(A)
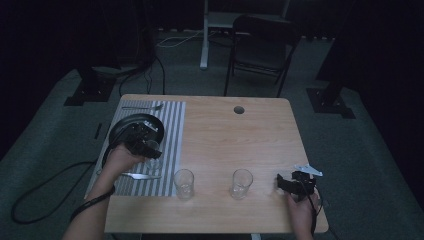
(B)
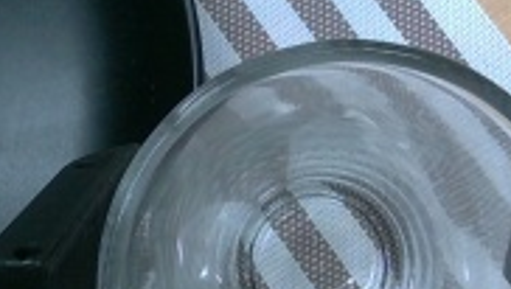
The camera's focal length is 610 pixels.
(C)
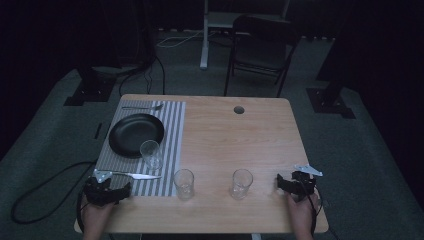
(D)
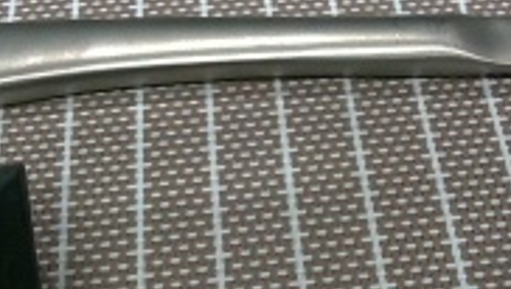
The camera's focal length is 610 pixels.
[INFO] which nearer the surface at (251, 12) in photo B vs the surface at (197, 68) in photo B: the surface at (197, 68) in photo B
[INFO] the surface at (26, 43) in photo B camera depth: 19 centimetres
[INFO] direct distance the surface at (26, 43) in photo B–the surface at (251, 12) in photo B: 7 centimetres
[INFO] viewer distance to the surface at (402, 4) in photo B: 19 centimetres
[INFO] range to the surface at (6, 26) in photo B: 19 centimetres
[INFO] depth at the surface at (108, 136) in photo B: 18 centimetres
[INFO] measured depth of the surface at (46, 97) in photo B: 19 centimetres
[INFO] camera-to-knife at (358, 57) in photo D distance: 11 centimetres
